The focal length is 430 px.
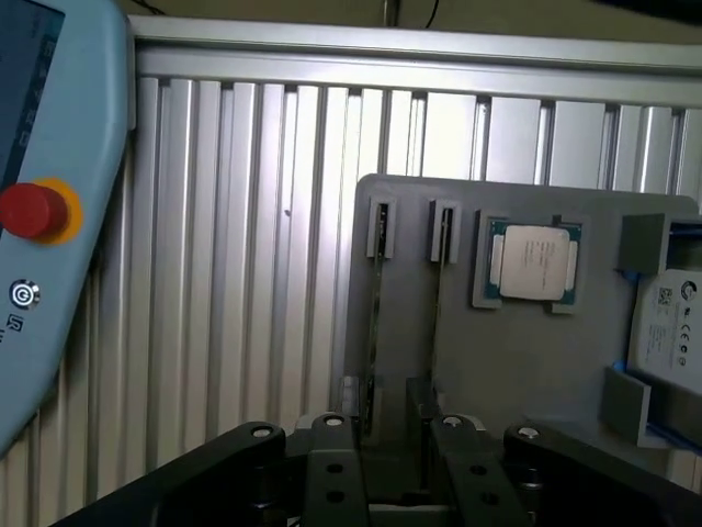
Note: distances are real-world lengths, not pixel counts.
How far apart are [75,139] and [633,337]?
34.0cm

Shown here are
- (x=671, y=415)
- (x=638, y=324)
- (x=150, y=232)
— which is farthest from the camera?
(x=150, y=232)

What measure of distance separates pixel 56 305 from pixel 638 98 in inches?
14.48

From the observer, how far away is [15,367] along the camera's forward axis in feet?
0.81

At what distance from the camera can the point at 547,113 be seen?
0.875 ft

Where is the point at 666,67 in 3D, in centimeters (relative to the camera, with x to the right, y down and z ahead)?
(19.2, -12.2, 25.9)

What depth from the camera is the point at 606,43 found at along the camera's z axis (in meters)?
0.26

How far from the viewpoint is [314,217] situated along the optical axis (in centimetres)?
27.4

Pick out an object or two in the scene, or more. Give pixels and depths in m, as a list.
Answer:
- grey slotted holder [517, 361]: 0.266 m

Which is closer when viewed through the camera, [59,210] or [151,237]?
[59,210]

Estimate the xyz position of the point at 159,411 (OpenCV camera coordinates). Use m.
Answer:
(-0.126, 0.094, 0.283)

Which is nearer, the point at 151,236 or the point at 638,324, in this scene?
the point at 638,324

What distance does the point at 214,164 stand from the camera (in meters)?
0.27

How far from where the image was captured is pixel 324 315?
27.6cm

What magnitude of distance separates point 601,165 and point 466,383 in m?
0.16

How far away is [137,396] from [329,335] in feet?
0.44

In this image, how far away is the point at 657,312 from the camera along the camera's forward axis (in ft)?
0.77

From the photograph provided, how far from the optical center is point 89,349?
283 millimetres
